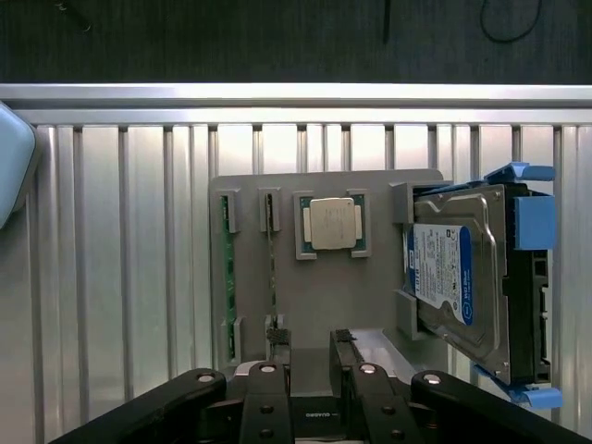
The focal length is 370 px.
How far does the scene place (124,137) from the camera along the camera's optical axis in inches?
12.84

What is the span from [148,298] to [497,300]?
0.27m

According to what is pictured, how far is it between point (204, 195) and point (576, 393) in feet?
1.30

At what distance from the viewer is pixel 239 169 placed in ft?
1.07

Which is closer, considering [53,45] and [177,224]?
[177,224]

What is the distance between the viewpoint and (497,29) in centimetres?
120.8

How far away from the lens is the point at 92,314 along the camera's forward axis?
0.32 m

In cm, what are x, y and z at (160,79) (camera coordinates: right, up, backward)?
(-42.5, 46.5, -114.2)

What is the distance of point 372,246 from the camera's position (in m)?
0.32

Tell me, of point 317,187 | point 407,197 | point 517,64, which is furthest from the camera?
point 517,64

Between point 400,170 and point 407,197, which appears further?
point 400,170

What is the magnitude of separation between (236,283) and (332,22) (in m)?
1.12

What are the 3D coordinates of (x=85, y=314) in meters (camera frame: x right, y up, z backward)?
(-0.187, -0.078, -0.322)

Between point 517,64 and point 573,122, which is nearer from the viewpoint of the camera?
point 573,122

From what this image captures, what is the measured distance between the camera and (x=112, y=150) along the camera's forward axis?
32.1 centimetres

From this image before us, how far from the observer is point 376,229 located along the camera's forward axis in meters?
0.32

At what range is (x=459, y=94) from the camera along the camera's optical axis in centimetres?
33.2

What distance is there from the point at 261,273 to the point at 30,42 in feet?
4.24

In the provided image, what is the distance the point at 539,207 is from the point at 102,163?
1.074 feet

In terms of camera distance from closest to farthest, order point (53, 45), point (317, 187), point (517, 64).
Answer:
point (317, 187)
point (53, 45)
point (517, 64)

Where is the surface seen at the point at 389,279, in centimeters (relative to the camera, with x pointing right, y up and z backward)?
(8.4, -4.8, -32.5)

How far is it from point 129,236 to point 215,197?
0.09 m

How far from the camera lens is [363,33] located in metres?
1.18
